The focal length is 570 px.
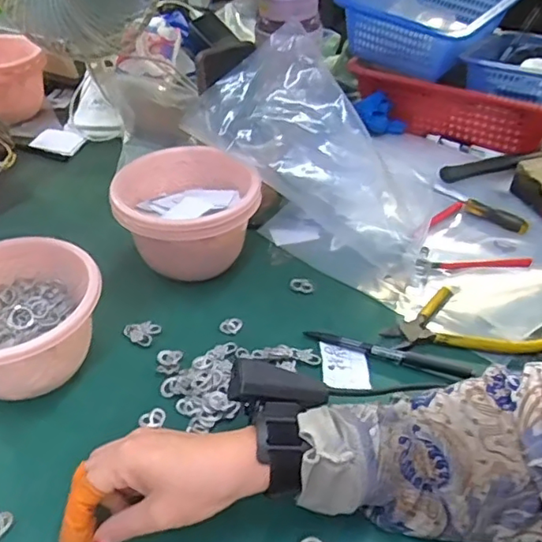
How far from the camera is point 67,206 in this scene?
0.716 metres

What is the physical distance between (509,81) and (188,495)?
66.0 cm

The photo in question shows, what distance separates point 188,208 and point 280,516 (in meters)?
0.329

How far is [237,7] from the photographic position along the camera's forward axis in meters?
0.994

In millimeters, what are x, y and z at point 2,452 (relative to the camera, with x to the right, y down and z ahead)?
(-210, 142, 433)

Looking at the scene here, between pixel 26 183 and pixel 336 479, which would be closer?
pixel 336 479

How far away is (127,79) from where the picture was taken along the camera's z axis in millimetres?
839

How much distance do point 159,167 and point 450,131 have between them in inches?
17.47

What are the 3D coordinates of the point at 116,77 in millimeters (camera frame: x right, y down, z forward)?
(-233, -291, 840)

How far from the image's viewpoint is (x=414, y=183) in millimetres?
697

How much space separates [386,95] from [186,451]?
0.650 meters

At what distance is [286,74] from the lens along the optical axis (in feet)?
1.972

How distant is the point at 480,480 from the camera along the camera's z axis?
0.376 meters

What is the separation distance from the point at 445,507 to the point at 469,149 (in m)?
0.576

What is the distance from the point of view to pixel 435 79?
2.651 ft

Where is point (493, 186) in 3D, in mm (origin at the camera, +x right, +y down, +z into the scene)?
(287, -109, 749)

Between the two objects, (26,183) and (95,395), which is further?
(26,183)

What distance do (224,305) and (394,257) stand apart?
193 mm

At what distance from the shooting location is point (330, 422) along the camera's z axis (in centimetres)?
37.9

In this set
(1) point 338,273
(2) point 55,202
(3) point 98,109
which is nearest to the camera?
(1) point 338,273

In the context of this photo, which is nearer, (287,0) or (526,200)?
(287,0)

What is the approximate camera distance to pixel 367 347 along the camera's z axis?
0.524m

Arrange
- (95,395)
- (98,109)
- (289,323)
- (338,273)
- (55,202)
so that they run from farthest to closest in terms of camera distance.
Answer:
(98,109)
(55,202)
(338,273)
(289,323)
(95,395)
